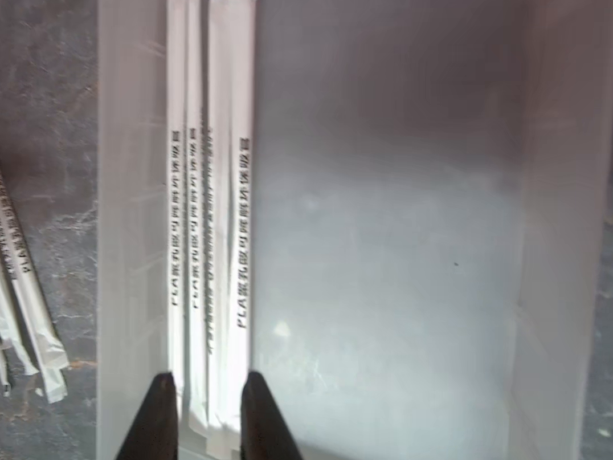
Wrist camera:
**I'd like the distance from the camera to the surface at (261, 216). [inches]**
around 7.9 inches

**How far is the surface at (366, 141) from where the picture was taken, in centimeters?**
around 18.7 centimeters

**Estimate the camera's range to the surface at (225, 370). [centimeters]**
around 20.9 centimeters

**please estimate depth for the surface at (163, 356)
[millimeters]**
around 223 millimeters

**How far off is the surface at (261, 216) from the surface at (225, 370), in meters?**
around 0.079 meters

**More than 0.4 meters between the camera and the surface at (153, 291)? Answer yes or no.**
no

